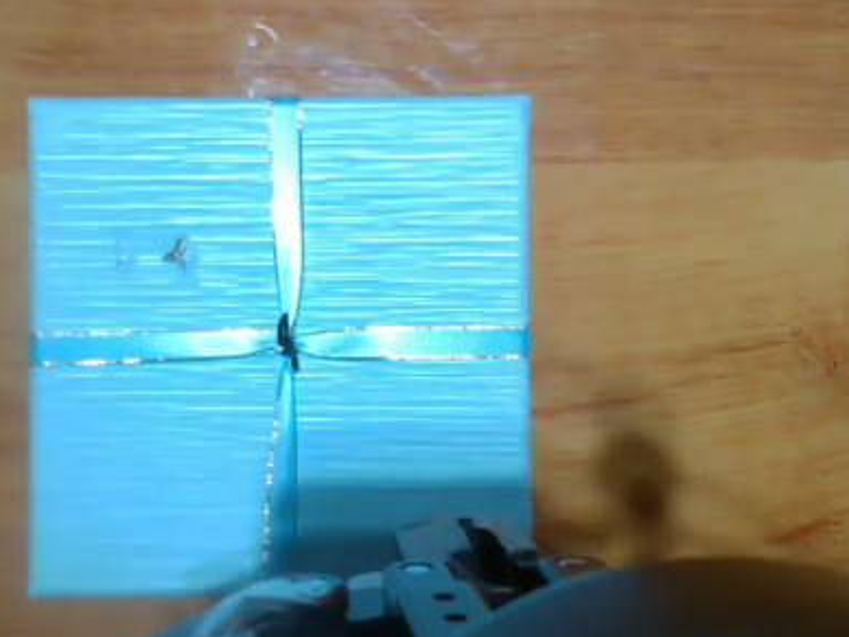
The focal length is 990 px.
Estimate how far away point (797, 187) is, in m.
0.368
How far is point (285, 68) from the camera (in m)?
0.372
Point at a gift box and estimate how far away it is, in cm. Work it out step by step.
Location: (281, 340)
Opposite edges: (31, 346), (528, 346)
Span in the image = 528 - 31 = 497 px
Physical span ≈ 14.8 cm
Distance = focal length * physical span / span in the image = 990 * 14.8 / 497 = 29.5 cm
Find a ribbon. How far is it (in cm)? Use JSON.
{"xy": [357, 342], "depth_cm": 29.4}
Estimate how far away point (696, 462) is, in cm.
36.7
